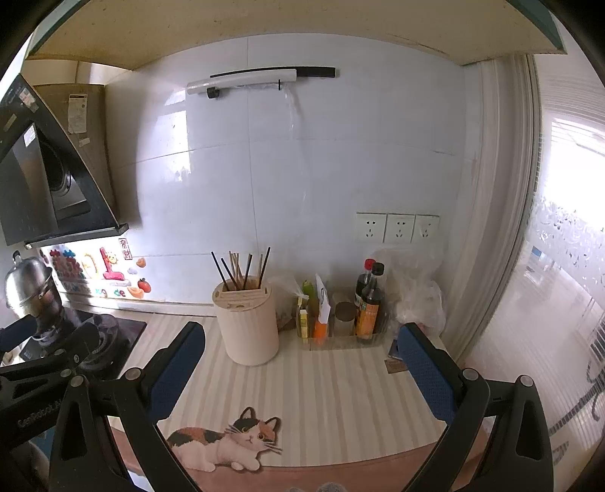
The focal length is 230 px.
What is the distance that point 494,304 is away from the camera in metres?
0.51

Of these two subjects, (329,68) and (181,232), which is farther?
(181,232)

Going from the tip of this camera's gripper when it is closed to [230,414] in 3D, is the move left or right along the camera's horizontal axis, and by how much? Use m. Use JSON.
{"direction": "left", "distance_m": 0.177}

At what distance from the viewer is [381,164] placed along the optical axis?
55.9cm

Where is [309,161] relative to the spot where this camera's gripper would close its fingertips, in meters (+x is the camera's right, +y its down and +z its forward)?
(0.015, -0.276, 0.425)

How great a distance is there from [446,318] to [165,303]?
99.6cm

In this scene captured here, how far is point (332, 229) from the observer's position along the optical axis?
0.64 m

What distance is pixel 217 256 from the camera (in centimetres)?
67.0

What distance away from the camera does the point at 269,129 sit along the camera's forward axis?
1.681 ft

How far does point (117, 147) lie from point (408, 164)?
0.86 meters

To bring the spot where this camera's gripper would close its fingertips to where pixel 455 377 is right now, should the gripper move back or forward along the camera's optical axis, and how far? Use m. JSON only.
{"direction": "back", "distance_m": 0.065}

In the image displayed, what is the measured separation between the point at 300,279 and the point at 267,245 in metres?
0.15

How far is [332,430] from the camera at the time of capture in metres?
0.41

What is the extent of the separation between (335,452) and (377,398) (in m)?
0.18

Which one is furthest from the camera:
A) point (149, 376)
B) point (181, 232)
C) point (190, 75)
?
point (181, 232)

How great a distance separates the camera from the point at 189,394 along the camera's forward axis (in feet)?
1.58

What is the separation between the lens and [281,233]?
644 millimetres

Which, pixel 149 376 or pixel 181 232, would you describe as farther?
pixel 181 232

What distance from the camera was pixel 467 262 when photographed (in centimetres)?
56.2

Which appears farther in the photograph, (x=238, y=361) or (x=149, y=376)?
(x=238, y=361)

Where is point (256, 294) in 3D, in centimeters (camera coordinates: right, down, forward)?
(-11.4, 9.4, 55.3)

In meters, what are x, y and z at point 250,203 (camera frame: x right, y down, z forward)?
(-0.142, -0.141, 0.601)

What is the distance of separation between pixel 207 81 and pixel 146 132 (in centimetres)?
23.3

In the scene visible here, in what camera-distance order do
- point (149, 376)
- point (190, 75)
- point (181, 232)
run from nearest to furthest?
point (149, 376), point (190, 75), point (181, 232)

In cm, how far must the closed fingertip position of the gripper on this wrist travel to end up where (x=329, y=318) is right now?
52.0

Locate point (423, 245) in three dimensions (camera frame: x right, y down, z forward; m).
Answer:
(0.385, -0.032, 0.673)

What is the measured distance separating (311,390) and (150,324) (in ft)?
2.07
